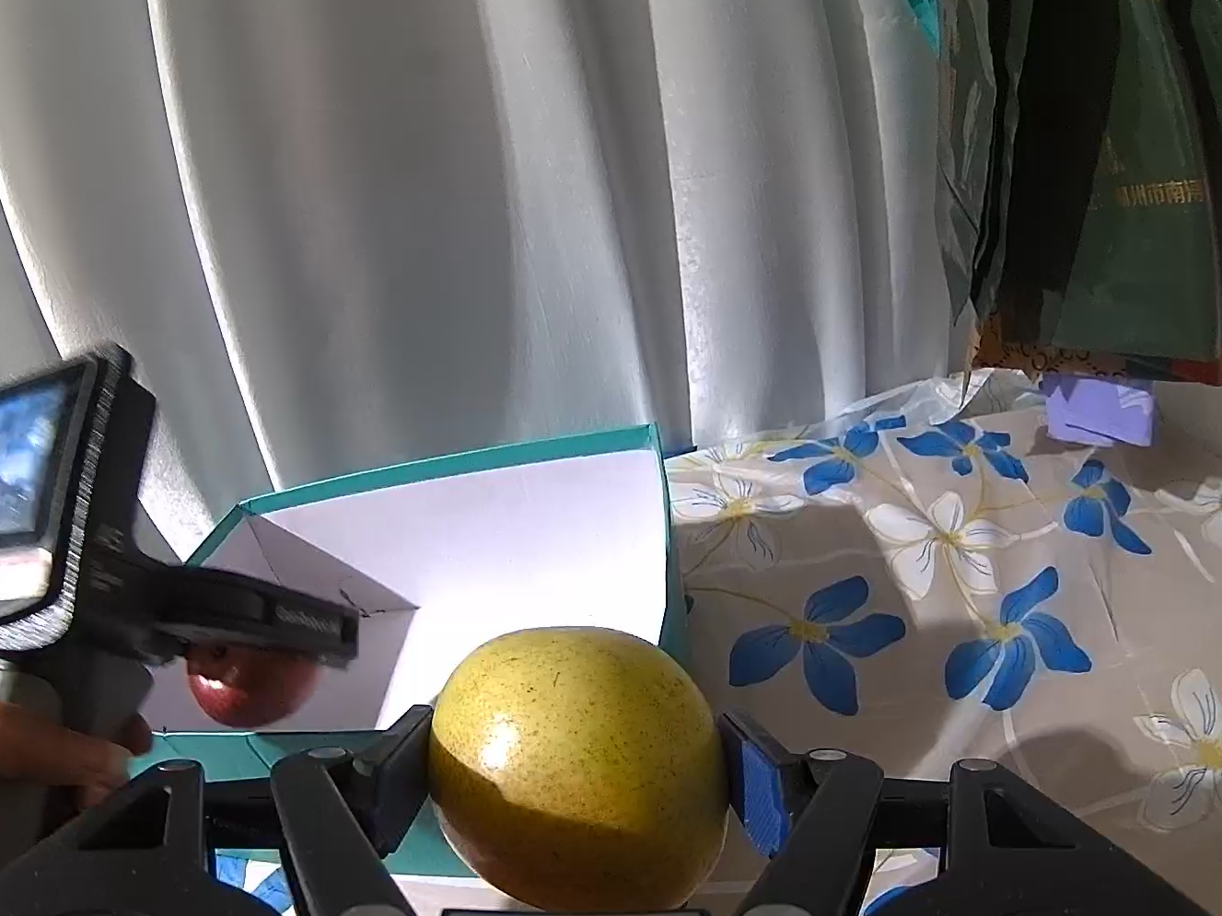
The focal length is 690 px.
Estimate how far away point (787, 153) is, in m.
0.411
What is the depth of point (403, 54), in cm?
36.2
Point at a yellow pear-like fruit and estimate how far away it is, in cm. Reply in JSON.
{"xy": [573, 759], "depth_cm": 10.4}
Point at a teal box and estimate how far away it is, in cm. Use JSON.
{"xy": [455, 550], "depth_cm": 43.3}
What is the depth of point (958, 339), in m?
0.524
